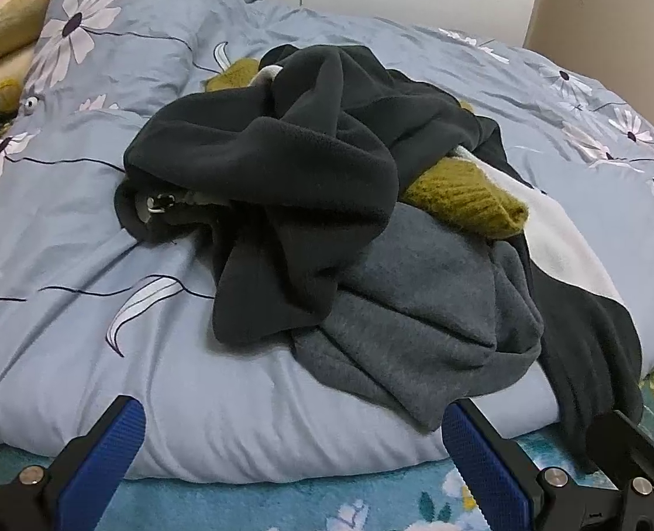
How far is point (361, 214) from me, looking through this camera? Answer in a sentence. The camera sees point (361, 214) at a depth of 0.208m.
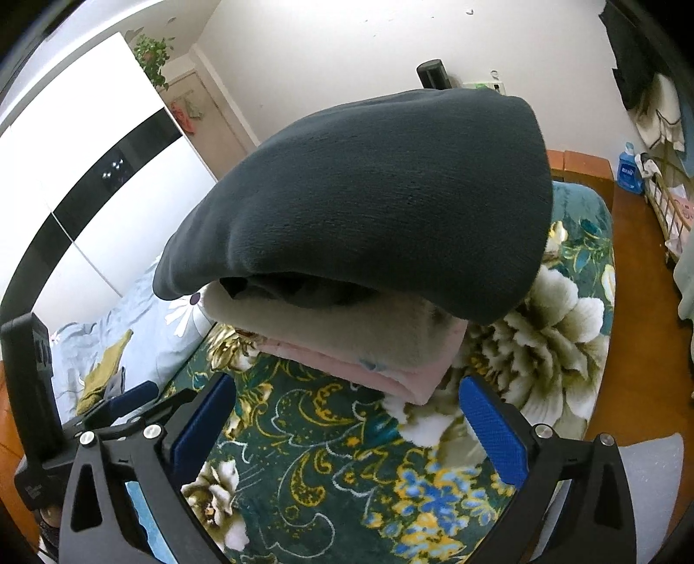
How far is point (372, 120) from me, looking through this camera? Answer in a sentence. The camera sees point (372, 120) at a depth of 0.093m.
